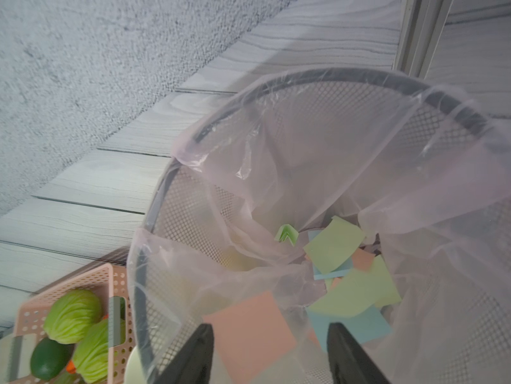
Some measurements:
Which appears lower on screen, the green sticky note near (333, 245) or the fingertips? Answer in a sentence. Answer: In the shot, the fingertips appear lower than the green sticky note near (333, 245).
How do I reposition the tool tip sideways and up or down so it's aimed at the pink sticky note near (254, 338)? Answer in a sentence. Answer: The move is 15 mm left and 96 mm down.
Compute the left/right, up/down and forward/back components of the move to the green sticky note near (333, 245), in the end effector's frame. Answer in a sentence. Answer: The hand-frame displacement from the fingertips to the green sticky note near (333, 245) is 83 mm right, 94 mm down and 171 mm forward.
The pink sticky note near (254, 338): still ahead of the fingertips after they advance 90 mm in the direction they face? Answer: No
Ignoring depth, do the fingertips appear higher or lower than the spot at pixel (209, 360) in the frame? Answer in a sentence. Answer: In the frame, the fingertips appear higher than the spot at pixel (209, 360).
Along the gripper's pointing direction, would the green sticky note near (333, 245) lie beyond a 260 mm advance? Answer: No
